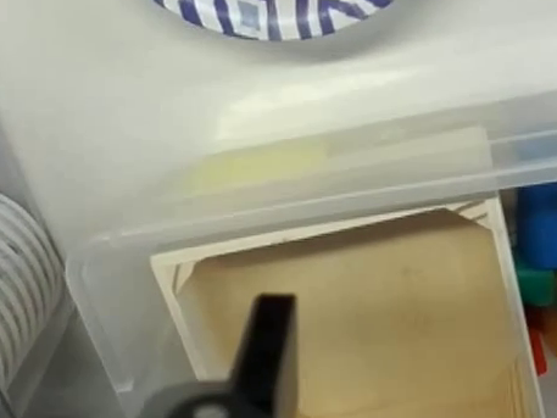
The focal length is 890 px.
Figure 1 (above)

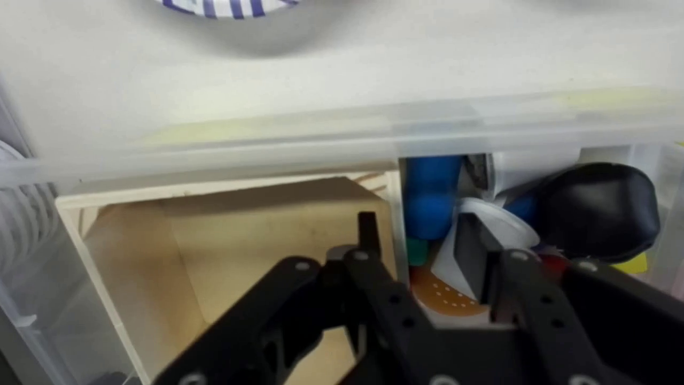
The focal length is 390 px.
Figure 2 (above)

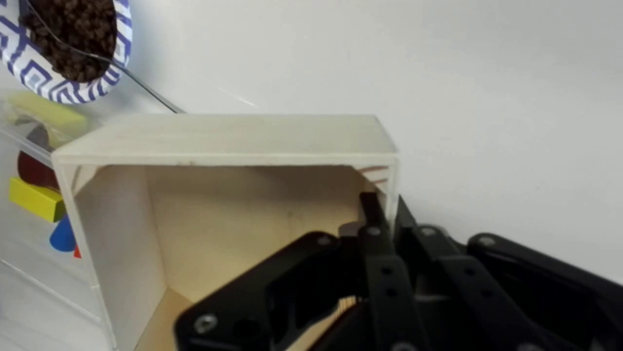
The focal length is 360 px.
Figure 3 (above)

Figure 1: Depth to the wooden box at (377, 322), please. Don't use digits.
sixteen inches
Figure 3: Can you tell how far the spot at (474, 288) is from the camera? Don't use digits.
four inches
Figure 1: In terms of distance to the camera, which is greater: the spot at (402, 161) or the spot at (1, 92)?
the spot at (1, 92)
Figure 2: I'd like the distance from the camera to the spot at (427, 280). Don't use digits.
ten inches
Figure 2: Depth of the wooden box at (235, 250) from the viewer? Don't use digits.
nine inches
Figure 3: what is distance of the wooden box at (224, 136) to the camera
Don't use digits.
six inches
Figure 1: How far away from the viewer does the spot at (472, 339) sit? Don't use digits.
sixteen inches
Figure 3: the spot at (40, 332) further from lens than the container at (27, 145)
yes
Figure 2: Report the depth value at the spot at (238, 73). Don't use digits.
nine inches
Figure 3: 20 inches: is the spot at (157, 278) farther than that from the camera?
no
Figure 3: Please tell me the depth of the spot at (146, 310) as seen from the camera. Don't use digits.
eight inches
